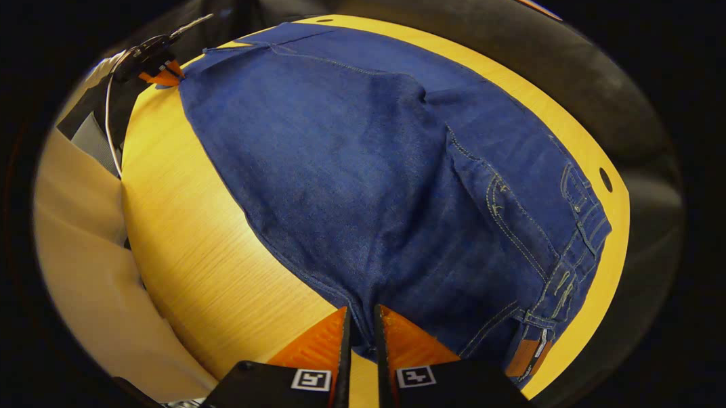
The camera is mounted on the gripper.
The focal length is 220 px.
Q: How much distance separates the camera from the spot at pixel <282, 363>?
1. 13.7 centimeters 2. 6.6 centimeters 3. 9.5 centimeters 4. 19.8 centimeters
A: 2
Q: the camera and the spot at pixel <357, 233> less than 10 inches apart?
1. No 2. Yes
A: 2
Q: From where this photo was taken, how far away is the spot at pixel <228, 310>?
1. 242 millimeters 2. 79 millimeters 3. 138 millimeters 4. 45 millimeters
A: 3
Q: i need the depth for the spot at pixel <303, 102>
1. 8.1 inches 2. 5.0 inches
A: 1
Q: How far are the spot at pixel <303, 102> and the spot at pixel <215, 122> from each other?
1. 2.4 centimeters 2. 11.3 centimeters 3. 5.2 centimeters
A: 2
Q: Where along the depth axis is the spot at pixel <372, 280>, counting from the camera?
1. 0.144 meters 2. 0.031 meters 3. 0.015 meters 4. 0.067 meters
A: 1
